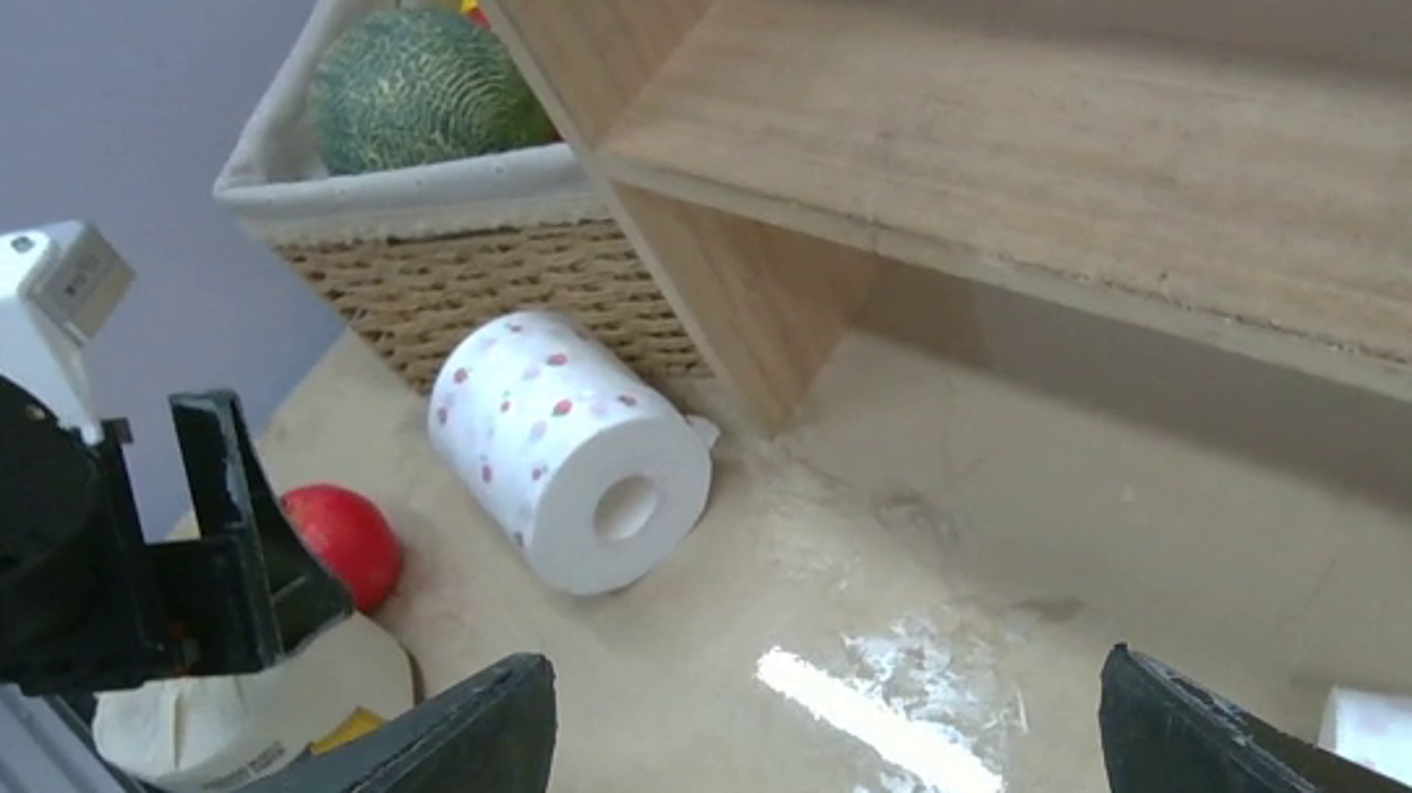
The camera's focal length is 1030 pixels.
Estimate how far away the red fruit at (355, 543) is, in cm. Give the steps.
True size ≈ 7.5 cm
Edge pixels: (309, 485), (392, 589)
Size in pixels = √((392 − 309)² + (589 − 485)²) = 133 px
Distance from the camera = focal length × true size / size in pixels = 1030 × 7.5 / 133 = 58.1 cm
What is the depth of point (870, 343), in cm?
60.0
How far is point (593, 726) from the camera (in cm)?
53.7
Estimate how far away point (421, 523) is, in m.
0.640
